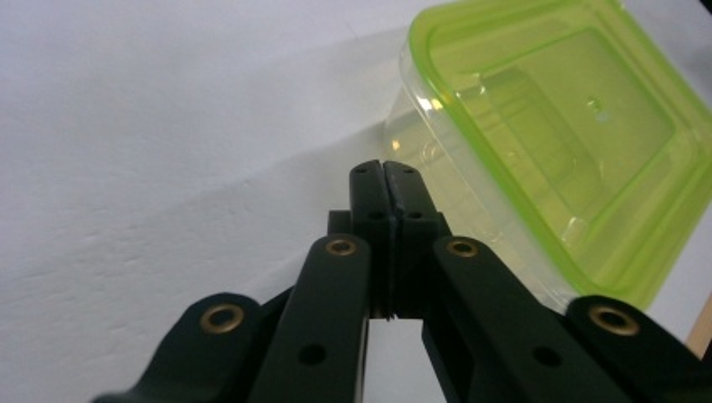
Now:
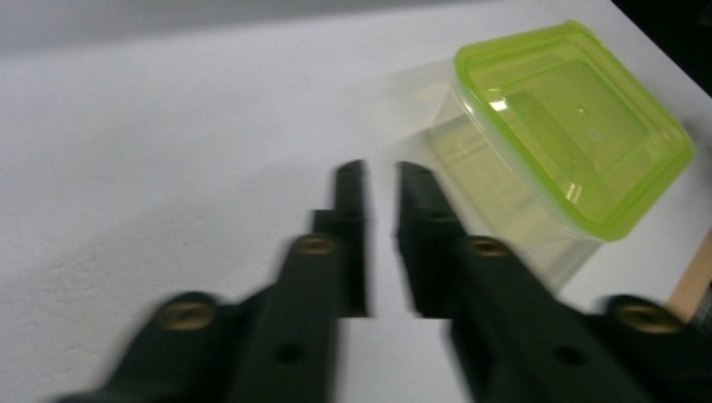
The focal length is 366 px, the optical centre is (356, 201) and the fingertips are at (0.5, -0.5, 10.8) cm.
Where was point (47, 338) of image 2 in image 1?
[88, 315]
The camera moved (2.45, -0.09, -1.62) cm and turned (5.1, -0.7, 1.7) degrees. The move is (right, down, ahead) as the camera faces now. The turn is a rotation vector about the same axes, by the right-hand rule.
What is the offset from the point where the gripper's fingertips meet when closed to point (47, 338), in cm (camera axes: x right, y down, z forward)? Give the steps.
Same point in image 1: (88, 315)
Lens distortion: small
Without the rotation = (88, 315) rotated by (-5.1, 0.7, -1.7) degrees = (90, 359)
Disparity in x = 90 - 47 = 43 px
Pixels from centre = 90 - 356 = -266 px
Depth = (focal length · move right - pixels from centre · move ahead) / disparity = (366 · 2.45 - (-266) · (-1.62)) / 43 = (896.7 - 430.92) / 43 = 465.78 / 43 = 10.8 cm
Right of the camera = (x - centre x) · depth / focal length = (47 - 356) · 10.8 / 366 = -9.1 cm
Down from the camera = (y - centre y) · depth / focal length = (338 - 201) · 10.8 / 366 = 4.0 cm
From the fingertips = (right, down, depth) - fingertips = (-9.1, 4.0, 10.8) - (0.5, -0.5, 10.8) = (-9.6, 4.5, 0.0) cm
If I closed now, would that point be between the fingertips? no
